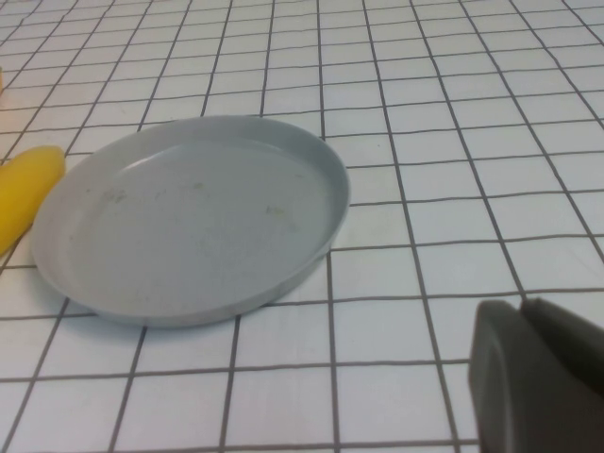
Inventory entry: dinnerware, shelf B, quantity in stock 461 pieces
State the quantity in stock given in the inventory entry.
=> 461 pieces
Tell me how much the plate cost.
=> Can't tell from the photo
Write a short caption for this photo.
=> Plate on a white grid-lined surface
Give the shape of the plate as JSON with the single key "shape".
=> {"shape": "round"}
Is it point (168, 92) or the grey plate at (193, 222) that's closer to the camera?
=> grey plate at (193, 222)
